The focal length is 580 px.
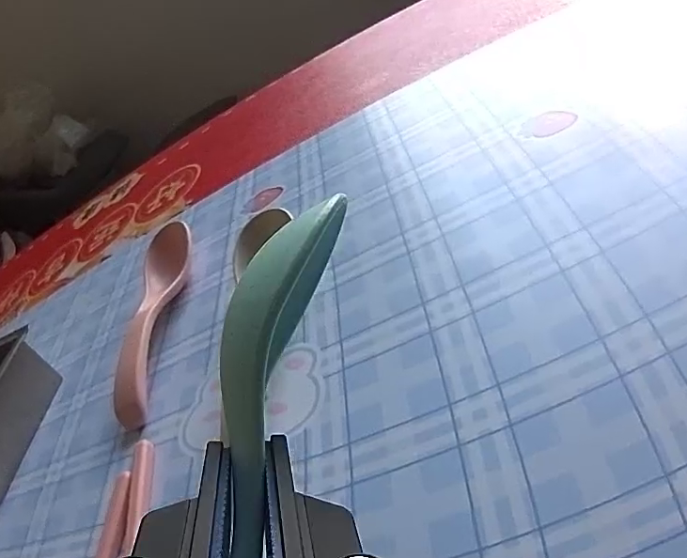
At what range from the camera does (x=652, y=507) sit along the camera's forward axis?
0.387ft

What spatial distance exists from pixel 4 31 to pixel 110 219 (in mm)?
962

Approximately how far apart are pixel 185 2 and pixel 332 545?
50.41 inches

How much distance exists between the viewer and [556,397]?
6.15 inches

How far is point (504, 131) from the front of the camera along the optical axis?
0.276 meters

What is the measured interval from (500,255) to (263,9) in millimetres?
1134

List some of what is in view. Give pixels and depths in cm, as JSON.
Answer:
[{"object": "green spoon", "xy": [269, 311], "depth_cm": 11.7}]

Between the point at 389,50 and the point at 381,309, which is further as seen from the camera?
the point at 389,50

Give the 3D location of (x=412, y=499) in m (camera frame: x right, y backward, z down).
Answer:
(0.021, -0.155, 0.061)

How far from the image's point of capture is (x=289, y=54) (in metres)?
1.224

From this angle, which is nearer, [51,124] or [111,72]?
[51,124]

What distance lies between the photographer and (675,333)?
14.9 cm

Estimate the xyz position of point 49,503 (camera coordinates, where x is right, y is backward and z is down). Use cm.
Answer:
(-13.7, -23.5, 10.7)

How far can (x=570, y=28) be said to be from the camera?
325 millimetres

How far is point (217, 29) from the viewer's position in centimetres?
117.9

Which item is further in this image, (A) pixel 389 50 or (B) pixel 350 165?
(A) pixel 389 50

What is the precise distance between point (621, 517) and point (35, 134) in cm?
122.8

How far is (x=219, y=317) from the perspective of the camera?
28.2 cm
